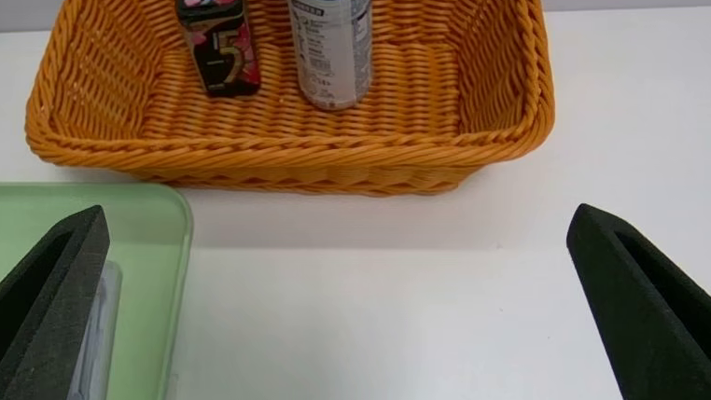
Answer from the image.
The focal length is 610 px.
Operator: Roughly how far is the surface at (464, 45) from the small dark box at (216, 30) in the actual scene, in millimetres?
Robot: 173 mm
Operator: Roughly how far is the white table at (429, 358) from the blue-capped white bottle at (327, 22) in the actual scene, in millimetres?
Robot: 201 mm
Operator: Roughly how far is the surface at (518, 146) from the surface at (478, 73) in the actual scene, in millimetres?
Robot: 116 mm
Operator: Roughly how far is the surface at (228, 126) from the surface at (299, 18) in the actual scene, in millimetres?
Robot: 101 mm
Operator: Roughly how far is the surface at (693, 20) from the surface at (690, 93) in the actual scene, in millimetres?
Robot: 72 mm
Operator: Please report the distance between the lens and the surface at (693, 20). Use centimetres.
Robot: 48 cm
